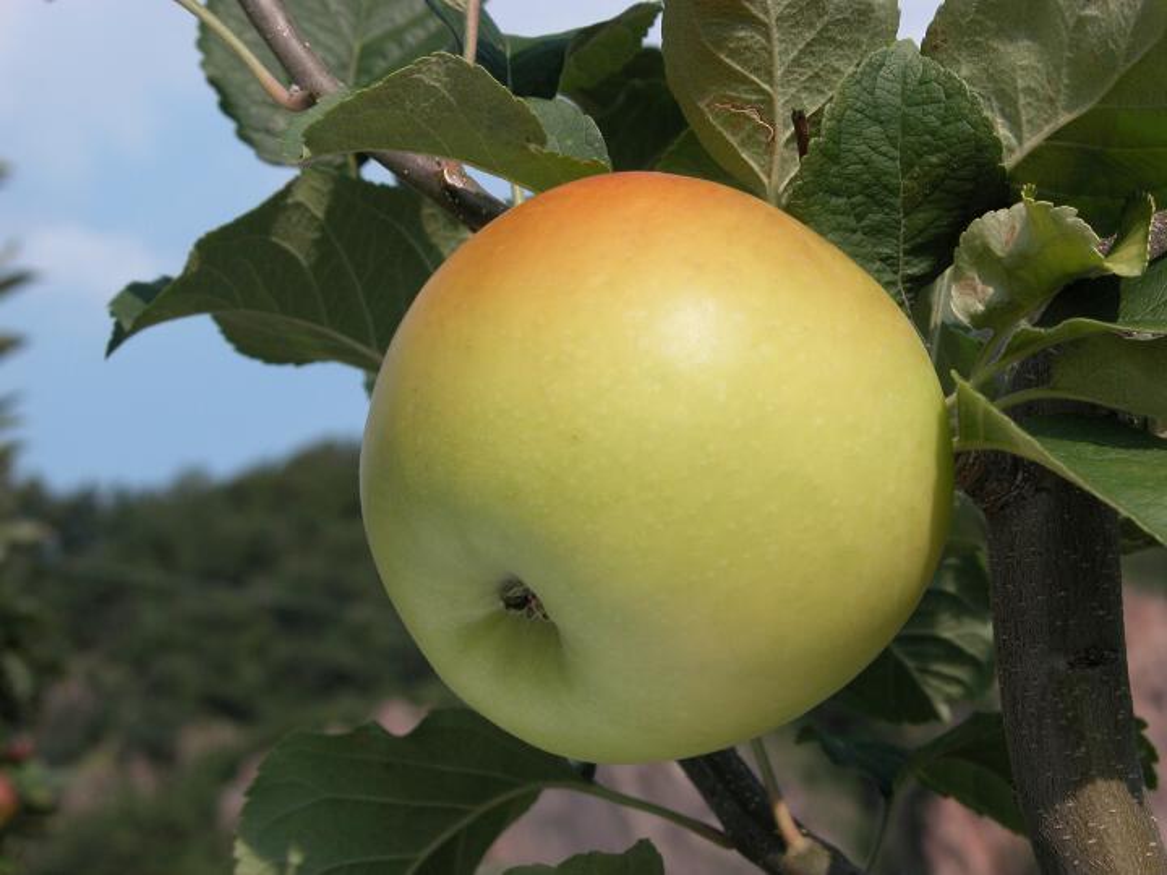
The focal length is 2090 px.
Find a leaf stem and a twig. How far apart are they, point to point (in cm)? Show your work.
Leaf stem: at (655, 810), depth ≈ 32.8 cm
Twig: at (777, 798), depth ≈ 31.8 cm
Difference across the image ≈ 1.9 cm
Depth difference = 32.8 - 31.8 = 1.0 cm
Distance = √(difference across the image² + depth difference²) = √(1.9² + 1.0²) = 2.1 cm
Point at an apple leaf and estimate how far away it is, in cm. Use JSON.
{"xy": [303, 273], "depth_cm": 33.8}
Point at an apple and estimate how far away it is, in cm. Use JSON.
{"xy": [654, 470], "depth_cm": 24.5}
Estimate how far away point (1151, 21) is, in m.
0.268
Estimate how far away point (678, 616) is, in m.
0.248
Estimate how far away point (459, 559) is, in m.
0.262
